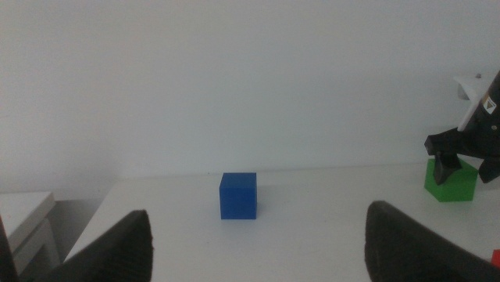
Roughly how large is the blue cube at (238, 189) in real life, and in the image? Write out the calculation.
Physical span ≈ 6.7 cm
Edge pixels: (238, 173), (238, 218)
Apparent span = 218 - 173 = 45 px
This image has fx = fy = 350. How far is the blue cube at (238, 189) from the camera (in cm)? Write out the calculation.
Distance from the camera = focal length × physical span / apparent span = 350 × 6.7 / 45 = 52.1 cm
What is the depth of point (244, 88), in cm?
61.5
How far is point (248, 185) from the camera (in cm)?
50.1
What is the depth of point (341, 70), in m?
0.612
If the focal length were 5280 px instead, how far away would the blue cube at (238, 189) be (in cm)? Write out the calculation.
Distance from the camera = focal length × physical span / apparent span = 5280 × 6.7 / 45 = 786.1 cm
